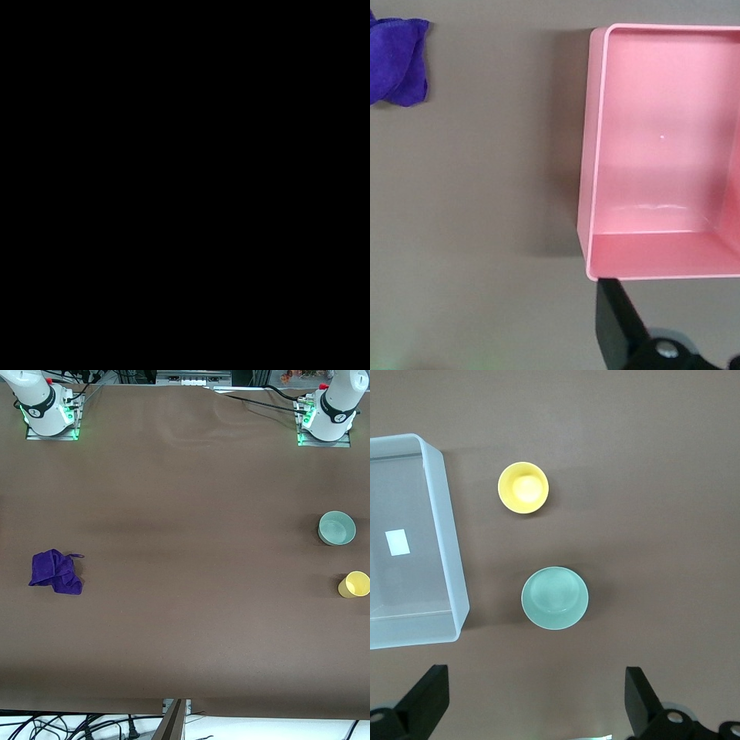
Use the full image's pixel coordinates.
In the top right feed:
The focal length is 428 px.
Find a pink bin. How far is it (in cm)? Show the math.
Pixel: (665, 253)
Endpoints: (686, 277), (703, 27)
Apparent size = √((703 - 686)² + (277 - 27)²) = 251 px
True size ≈ 33.2 cm
Distance = focal length × true size / apparent size = 428 × 33.2 / 251 = 56.6 cm
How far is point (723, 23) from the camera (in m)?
0.565
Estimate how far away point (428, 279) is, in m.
0.649
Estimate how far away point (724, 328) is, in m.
0.709
